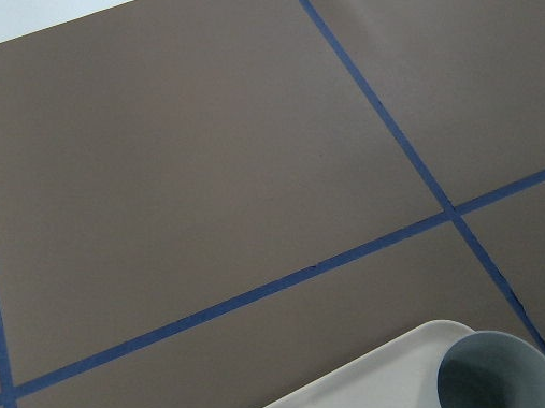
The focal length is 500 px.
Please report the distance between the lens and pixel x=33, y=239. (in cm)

44.5

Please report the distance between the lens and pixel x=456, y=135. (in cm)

49.5

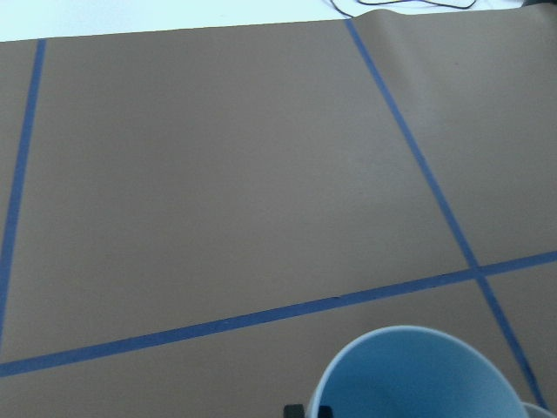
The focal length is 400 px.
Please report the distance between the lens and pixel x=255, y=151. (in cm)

44.9

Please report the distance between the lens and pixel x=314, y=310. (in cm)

36.3

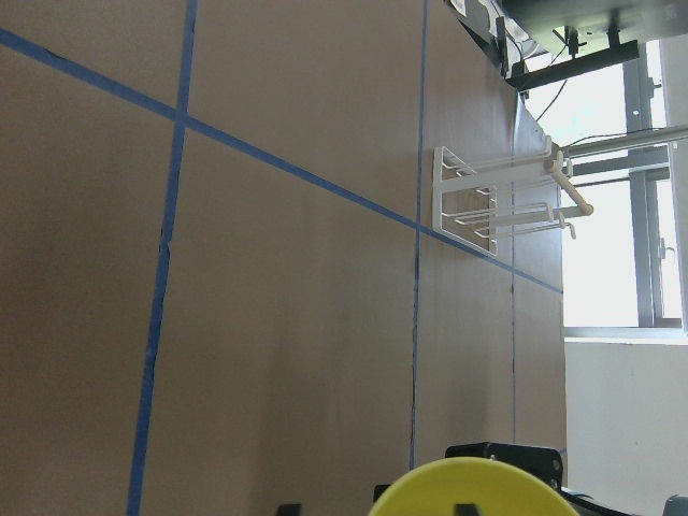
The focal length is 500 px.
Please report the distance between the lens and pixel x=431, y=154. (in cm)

75.7

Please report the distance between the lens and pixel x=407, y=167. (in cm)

69.6

